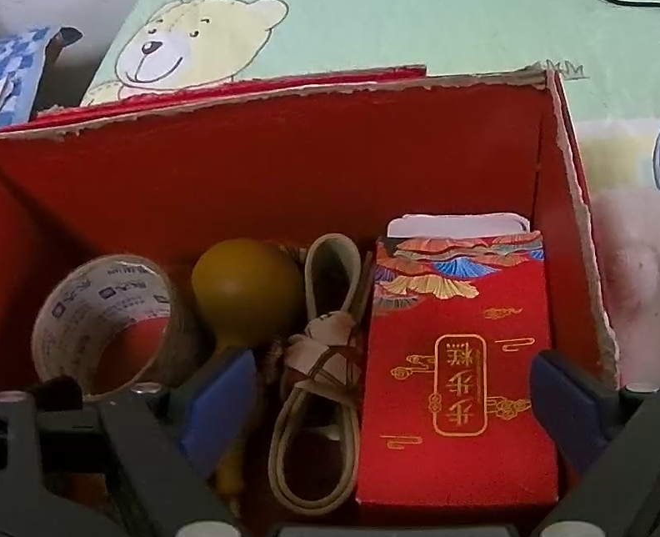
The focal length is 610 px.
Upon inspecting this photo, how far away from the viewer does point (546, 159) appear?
229mm

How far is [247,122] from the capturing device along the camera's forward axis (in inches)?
9.68

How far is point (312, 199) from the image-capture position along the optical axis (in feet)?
0.93

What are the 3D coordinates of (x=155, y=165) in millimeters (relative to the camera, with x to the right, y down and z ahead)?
(-80, -45, 271)

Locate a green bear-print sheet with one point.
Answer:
(482,16)

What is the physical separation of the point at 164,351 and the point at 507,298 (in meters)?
0.15

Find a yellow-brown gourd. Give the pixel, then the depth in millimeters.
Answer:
(245, 287), 276 millimeters

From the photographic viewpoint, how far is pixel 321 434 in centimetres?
27.9

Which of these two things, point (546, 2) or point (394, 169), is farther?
point (546, 2)

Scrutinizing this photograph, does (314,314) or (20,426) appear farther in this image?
(314,314)

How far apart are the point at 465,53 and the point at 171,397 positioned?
372 mm

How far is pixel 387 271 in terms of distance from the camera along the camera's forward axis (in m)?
0.27

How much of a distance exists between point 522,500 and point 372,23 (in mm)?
363

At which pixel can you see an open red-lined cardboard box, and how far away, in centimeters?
(266, 158), 26.3 centimeters

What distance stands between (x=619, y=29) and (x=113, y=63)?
0.41m

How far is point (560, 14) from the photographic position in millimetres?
413

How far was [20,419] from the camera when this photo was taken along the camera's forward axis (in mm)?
80

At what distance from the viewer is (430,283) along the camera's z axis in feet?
0.88

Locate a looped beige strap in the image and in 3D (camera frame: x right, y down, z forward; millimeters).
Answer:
(324,374), at (-3, 42, 246)

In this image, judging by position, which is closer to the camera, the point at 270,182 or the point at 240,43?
the point at 270,182

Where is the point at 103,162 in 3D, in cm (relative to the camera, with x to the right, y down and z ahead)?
(-10.5, -4.7, 27.1)
